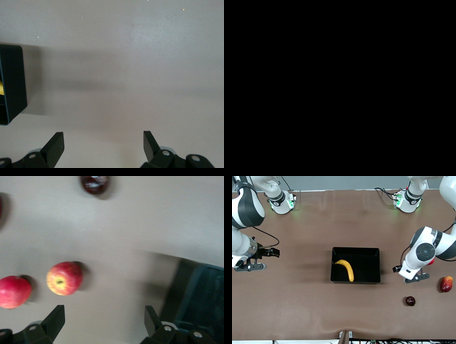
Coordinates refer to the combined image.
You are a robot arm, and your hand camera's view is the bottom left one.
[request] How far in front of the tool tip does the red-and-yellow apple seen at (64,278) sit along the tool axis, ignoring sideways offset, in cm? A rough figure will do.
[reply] Estimated 12 cm.
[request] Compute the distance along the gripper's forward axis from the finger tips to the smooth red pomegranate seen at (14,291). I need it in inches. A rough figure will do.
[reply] 6 in or so.
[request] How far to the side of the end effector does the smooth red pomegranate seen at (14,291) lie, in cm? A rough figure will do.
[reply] 22 cm left or so.
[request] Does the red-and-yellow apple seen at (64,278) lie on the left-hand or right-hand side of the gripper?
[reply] Going by the photo, left.
